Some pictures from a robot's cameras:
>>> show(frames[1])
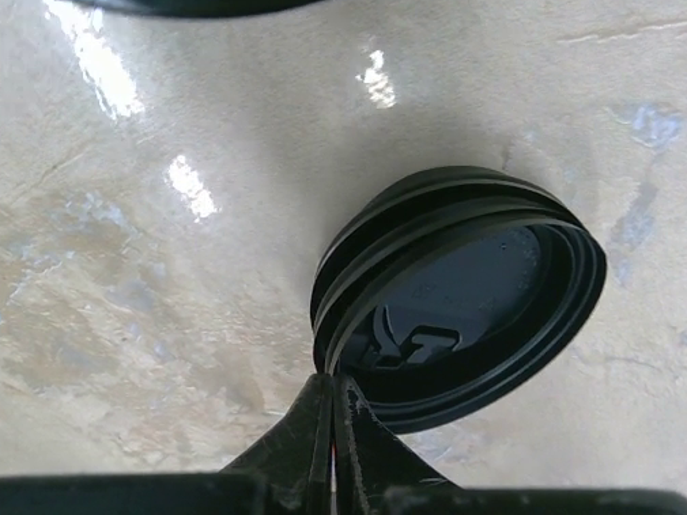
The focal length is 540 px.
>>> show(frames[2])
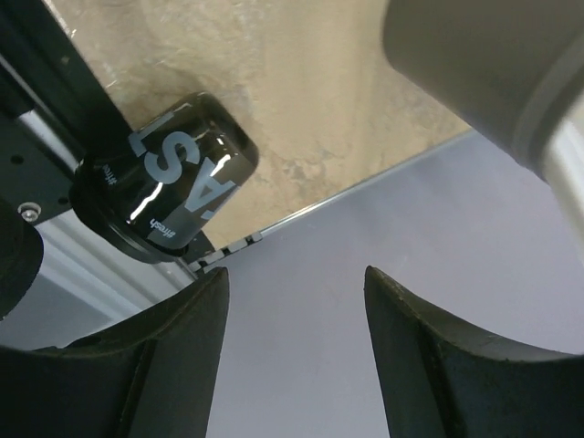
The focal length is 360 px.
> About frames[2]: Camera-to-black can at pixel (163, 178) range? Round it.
approximately 8 in
